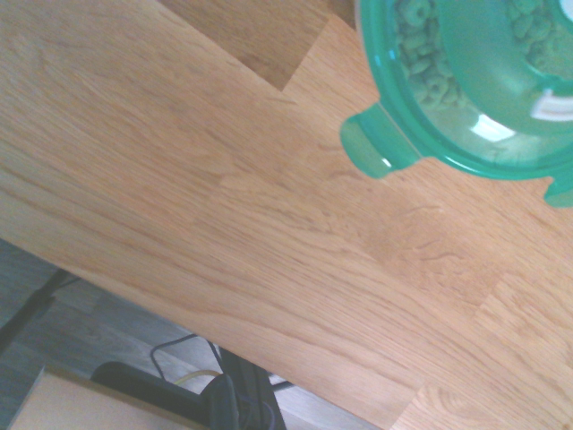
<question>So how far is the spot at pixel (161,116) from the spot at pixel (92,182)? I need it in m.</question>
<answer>approx. 0.054 meters</answer>
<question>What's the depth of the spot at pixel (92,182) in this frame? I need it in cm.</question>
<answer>approx. 30.8 centimeters</answer>
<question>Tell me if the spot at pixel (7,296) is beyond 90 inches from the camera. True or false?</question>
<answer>false</answer>
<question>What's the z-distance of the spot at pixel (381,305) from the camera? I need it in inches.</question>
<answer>approx. 14.7 inches</answer>
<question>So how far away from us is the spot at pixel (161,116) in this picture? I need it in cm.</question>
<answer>approx. 30.6 centimeters</answer>
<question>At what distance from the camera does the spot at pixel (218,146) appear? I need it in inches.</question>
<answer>approx. 12.5 inches</answer>
